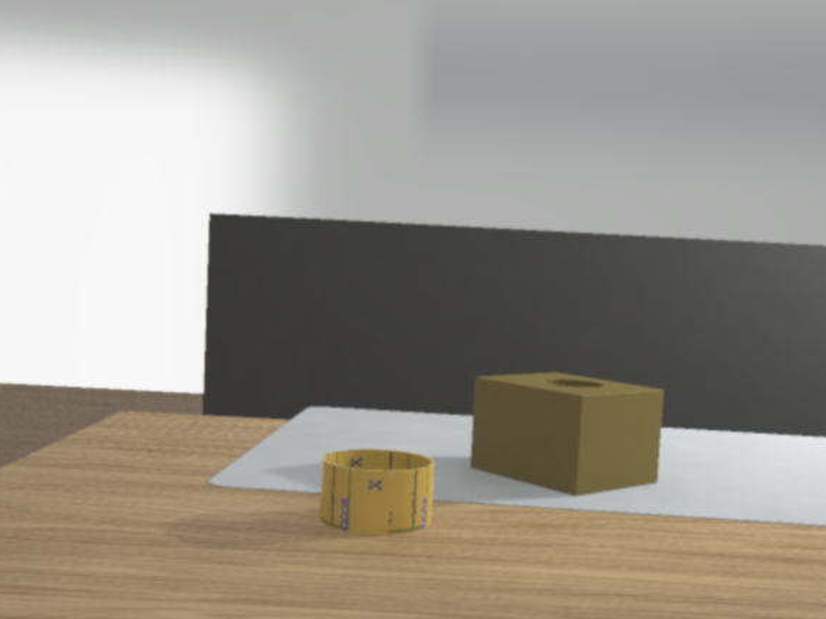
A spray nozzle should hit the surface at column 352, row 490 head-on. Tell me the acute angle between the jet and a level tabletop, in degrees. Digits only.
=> 0
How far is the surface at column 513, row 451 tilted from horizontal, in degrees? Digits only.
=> 90
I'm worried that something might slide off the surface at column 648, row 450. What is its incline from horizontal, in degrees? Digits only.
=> 90
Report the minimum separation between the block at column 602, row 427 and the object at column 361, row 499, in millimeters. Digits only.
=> 108
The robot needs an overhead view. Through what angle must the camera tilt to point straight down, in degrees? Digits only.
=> 87
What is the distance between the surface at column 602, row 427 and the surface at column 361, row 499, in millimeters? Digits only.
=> 183
